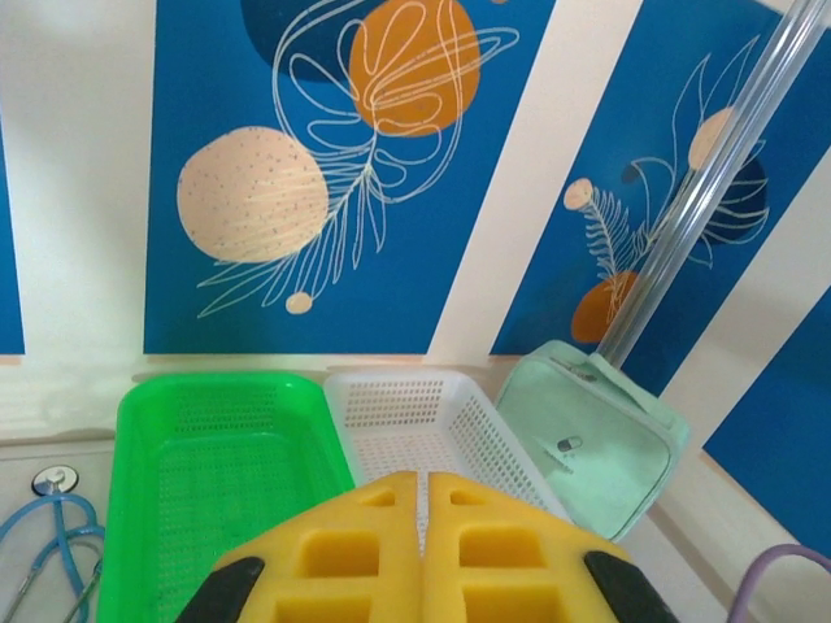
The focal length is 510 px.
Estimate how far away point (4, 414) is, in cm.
62.9
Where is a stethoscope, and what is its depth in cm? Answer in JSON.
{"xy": [53, 483], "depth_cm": 60.4}
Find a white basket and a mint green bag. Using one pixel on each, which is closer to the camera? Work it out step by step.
White basket: at (422, 421), depth ~ 87.0 cm
Mint green bag: at (604, 441), depth ~ 71.7 cm
Depths: 71.7 < 87.0
Closer to the camera: mint green bag
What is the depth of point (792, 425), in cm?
73.0
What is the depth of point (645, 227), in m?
0.86
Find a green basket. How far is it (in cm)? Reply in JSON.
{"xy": [223, 454], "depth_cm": 70.7}
